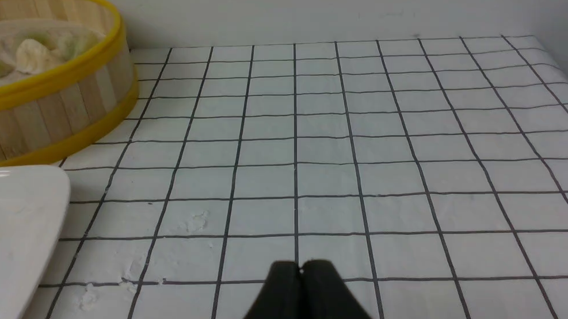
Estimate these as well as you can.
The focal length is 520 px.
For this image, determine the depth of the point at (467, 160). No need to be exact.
approximately 42 centimetres
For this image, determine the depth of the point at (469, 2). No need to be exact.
approximately 58 centimetres
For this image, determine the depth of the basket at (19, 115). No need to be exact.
approximately 40 centimetres
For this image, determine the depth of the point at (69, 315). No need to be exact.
approximately 30 centimetres
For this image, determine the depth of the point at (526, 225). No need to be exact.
approximately 35 centimetres
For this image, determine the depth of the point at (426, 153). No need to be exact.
approximately 43 centimetres
